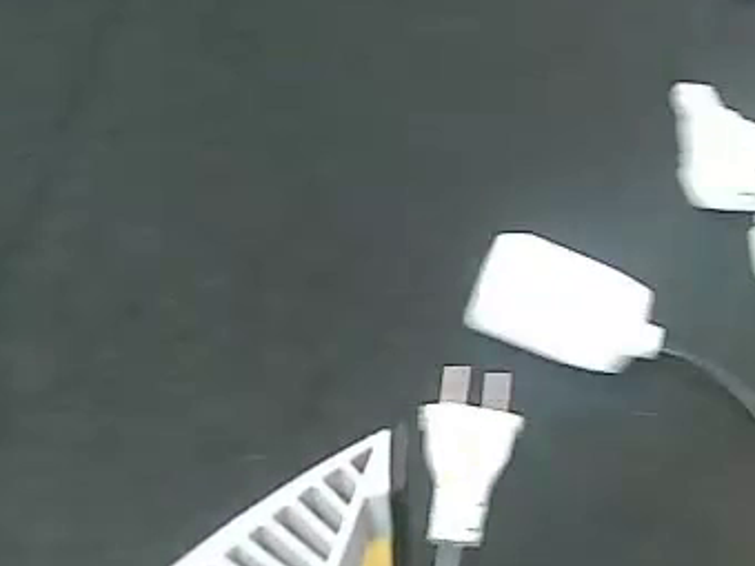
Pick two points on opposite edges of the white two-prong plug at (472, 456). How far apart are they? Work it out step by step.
Actual size ≈ 2.4 cm
Edges: (427, 456), (509, 456)
Apparent size = 509 - 427 = 82 px
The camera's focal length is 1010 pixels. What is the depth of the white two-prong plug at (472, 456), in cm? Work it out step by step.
Depth = focal length × actual size / apparent size = 1010 × 2.4 / 82 = 29.6 cm
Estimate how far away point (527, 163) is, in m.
0.369
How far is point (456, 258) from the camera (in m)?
0.334
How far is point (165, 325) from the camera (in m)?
0.294
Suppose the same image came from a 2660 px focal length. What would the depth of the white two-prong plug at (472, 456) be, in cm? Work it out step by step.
Depth = focal length × actual size / apparent size = 2660 × 2.4 / 82 = 77.9 cm
